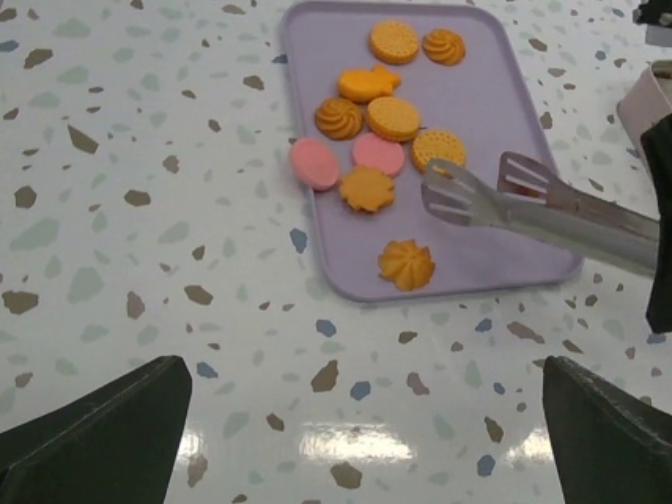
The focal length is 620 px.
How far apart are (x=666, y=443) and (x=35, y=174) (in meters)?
0.477

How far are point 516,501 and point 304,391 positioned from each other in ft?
0.531

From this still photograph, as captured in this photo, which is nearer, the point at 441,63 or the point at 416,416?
the point at 416,416

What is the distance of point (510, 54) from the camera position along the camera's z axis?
1.936 ft

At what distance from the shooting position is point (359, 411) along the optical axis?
416 mm

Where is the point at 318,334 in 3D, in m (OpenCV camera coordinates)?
(-0.012, 0.059, 0.439)

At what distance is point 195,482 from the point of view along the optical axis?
15.07 inches

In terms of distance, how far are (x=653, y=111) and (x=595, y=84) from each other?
0.257 ft

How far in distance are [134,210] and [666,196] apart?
35.8 cm

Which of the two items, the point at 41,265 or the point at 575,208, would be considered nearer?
the point at 575,208

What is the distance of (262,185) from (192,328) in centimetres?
12.8

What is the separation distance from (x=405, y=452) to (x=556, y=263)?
20.3 cm

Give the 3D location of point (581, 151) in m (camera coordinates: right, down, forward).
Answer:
(0.230, -0.094, 0.556)

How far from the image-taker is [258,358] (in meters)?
0.425

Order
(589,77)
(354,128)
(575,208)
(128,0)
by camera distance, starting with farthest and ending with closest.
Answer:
(589,77), (128,0), (354,128), (575,208)

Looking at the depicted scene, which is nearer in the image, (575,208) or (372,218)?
(575,208)

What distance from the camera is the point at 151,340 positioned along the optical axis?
0.422m

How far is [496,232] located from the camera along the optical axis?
498mm

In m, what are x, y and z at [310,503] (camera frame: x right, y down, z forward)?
(-0.016, 0.158, 0.385)

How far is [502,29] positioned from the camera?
0.602m

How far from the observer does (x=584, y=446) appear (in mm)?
112

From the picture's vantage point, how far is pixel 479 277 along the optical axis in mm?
475

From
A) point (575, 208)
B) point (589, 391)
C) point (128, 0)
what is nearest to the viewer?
point (589, 391)
